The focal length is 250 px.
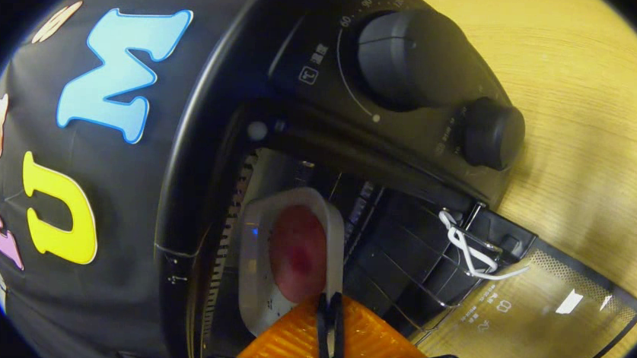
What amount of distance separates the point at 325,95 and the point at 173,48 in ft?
1.796

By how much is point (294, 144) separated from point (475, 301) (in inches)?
7.02

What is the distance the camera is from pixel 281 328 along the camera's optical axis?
0.302 ft

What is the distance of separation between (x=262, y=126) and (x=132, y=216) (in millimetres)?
567

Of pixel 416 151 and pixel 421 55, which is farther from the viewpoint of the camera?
pixel 416 151

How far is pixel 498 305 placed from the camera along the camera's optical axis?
11.4cm

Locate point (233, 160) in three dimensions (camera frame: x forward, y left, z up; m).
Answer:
(0.065, 0.024, 0.006)

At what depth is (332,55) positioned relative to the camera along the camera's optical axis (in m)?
0.059

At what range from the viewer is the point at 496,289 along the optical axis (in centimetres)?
12.2

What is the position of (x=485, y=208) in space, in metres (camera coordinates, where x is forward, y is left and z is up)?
(0.121, -0.100, -0.019)

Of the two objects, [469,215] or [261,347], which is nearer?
[261,347]

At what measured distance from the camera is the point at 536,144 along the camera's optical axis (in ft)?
0.433

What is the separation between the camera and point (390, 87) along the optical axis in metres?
0.064

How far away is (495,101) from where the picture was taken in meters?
0.084

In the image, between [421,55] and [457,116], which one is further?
[457,116]

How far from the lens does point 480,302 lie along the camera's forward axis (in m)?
0.127
